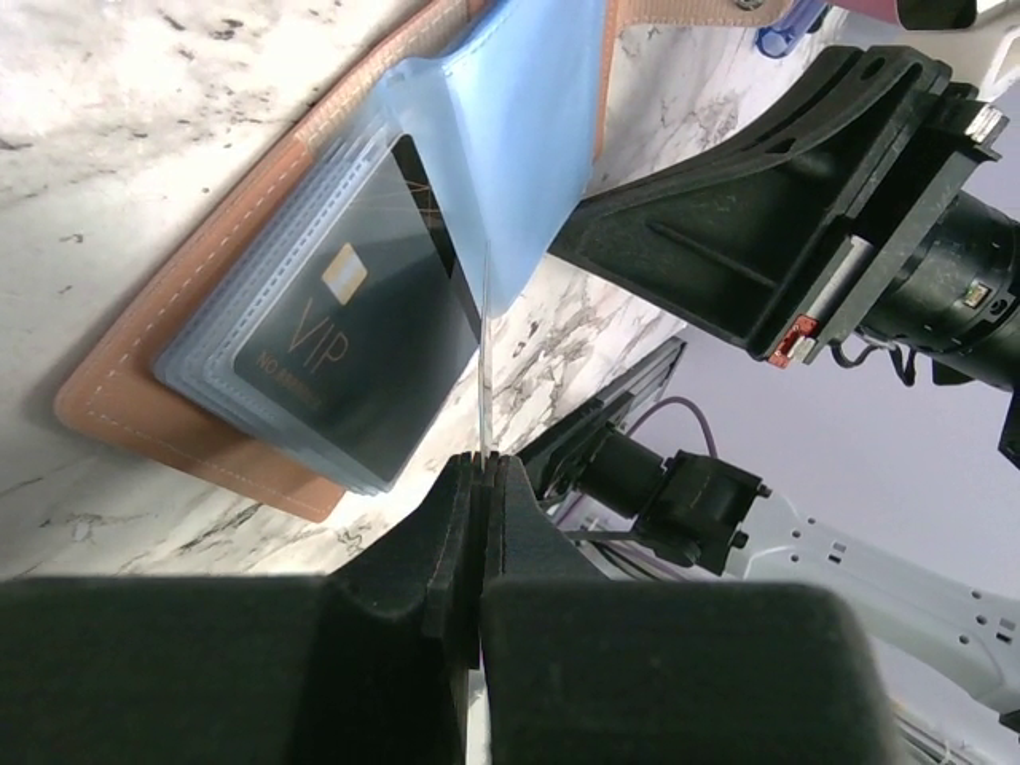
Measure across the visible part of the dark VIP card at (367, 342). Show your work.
Actual size ≈ 5.3 cm
Edge pixels: (308, 425), (447, 234)
Apparent size = √((447 - 308)² + (425 - 234)²) = 236 px
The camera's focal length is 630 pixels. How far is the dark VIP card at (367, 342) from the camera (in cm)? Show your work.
Depth = focal length · actual size / apparent size = 630 · 5.3 / 236 = 14.1 cm
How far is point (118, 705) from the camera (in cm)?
3.0
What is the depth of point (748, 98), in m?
0.40
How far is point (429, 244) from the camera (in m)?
0.14
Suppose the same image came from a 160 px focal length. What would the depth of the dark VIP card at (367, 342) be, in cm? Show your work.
Depth = focal length · actual size / apparent size = 160 · 5.3 / 236 = 3.6 cm
